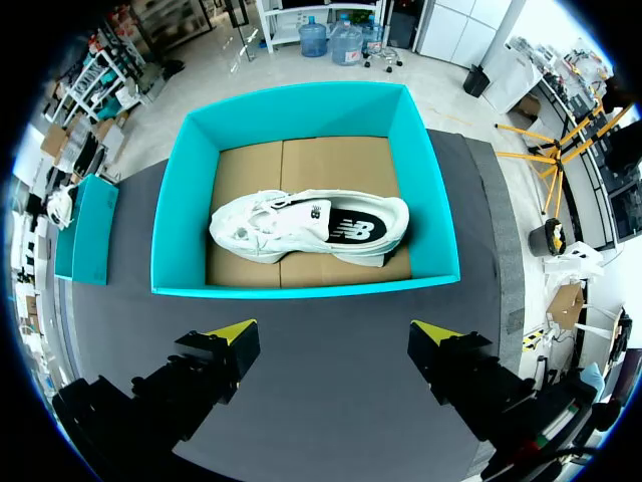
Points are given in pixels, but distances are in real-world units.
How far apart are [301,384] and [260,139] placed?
45.6 cm

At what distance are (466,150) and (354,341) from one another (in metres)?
0.474

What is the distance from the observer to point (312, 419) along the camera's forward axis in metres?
0.286

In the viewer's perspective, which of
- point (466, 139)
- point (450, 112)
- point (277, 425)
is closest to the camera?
point (277, 425)

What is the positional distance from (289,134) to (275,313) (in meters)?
0.326

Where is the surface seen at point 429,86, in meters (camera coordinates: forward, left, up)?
(1.407, -0.894, 1.510)

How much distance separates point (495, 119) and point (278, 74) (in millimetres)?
2161

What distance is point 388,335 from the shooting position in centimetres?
31.6

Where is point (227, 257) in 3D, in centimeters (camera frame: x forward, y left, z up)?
(33.5, 18.8, -1.8)

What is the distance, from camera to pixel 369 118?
0.322 m

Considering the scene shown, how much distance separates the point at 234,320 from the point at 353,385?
0.757ft

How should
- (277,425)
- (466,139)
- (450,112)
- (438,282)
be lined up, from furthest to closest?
(450,112)
(466,139)
(277,425)
(438,282)

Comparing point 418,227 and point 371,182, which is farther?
point 371,182

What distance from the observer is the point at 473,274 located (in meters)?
0.333

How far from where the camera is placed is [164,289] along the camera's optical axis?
0.191 m

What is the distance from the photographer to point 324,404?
11.52 inches

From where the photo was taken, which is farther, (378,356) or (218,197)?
(218,197)

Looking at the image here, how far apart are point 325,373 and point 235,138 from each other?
1.503 ft

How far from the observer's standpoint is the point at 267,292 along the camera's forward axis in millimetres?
191

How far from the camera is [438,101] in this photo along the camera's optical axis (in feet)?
4.479

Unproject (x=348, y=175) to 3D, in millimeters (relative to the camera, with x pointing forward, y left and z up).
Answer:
(357, -24, 127)

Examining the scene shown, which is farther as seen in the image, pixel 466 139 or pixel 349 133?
pixel 466 139

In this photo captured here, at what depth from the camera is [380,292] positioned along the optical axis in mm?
328
